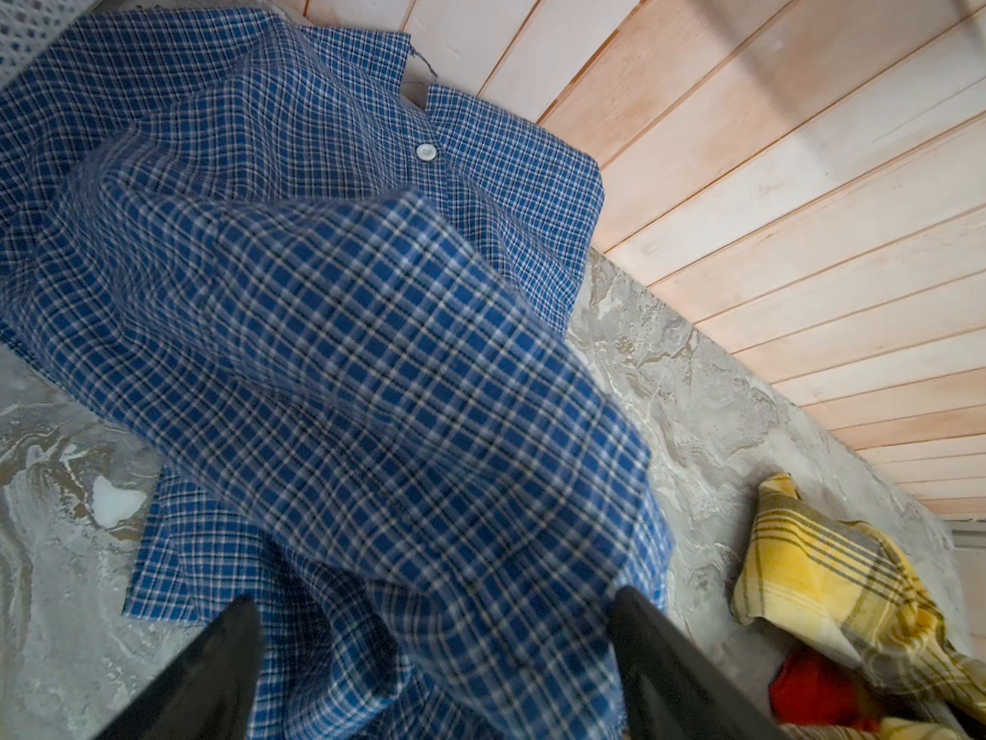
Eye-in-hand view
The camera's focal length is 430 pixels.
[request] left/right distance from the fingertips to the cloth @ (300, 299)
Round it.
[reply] Should be 3 cm left.
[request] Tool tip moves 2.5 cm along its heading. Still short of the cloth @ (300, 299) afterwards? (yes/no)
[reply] Yes.
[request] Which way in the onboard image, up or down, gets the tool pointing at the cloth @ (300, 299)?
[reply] Up.
